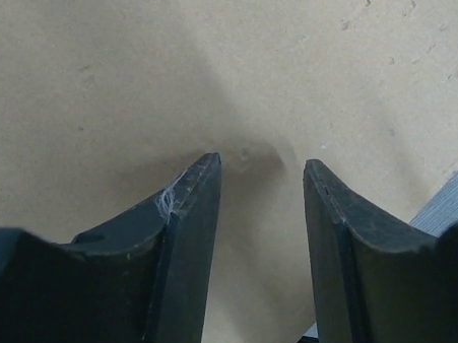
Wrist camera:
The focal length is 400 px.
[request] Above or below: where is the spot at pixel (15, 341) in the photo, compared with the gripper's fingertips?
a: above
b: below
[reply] b: below
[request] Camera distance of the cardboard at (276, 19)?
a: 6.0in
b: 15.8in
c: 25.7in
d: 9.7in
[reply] a: 6.0in
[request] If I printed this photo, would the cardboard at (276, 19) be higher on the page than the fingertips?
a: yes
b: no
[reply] a: yes
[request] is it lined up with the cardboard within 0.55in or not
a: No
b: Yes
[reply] a: No
